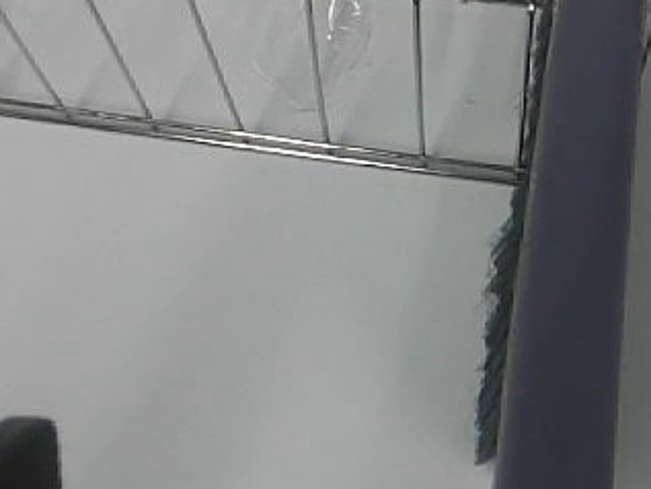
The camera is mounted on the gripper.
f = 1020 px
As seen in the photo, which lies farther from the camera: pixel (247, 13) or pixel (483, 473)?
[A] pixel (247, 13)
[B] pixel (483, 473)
[A] pixel (247, 13)
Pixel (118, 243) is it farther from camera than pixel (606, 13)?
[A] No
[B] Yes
[B] Yes
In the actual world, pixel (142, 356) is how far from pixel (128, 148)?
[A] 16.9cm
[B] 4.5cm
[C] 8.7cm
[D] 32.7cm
[C] 8.7cm
